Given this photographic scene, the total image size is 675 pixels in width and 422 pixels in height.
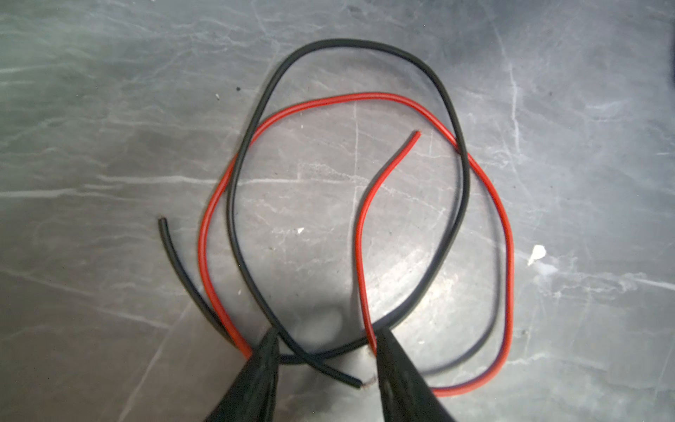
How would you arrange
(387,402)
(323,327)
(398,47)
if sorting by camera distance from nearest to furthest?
1. (387,402)
2. (323,327)
3. (398,47)

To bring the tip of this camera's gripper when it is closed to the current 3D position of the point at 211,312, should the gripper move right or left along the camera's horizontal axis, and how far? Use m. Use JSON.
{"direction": "left", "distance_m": 0.050}

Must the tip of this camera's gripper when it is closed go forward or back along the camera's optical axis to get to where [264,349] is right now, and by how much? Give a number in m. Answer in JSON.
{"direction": "back", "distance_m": 0.018}

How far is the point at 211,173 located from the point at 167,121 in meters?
0.029

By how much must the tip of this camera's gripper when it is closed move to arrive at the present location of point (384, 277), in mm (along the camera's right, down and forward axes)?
(25, -19, 17)

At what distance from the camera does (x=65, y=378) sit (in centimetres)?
9.0

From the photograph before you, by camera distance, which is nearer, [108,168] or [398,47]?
[108,168]

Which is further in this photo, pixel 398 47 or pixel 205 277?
pixel 398 47

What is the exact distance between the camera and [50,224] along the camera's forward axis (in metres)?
0.094

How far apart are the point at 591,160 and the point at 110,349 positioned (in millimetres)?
254

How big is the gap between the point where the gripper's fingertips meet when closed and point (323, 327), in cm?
1.1

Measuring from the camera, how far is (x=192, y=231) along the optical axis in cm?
10.1

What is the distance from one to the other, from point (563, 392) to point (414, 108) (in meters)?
0.156

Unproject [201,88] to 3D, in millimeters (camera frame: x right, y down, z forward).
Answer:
(-59, -51, 108)

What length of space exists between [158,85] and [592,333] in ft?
0.805

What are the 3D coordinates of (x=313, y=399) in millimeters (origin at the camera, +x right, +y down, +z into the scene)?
(-7, 77, 102)

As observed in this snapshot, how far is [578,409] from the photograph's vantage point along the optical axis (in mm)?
120

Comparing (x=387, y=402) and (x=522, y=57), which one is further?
(x=522, y=57)

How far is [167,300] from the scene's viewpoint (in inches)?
3.84

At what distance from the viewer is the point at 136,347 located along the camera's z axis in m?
0.094

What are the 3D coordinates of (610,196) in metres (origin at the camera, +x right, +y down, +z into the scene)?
(0.162, -0.006, 0.136)

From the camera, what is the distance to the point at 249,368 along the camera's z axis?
70 mm

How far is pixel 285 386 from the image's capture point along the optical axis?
10.1 centimetres

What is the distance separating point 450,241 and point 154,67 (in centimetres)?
15.8

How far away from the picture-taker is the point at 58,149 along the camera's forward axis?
0.097 m

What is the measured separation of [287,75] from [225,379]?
0.130 meters

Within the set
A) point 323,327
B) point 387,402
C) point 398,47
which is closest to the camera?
point 387,402
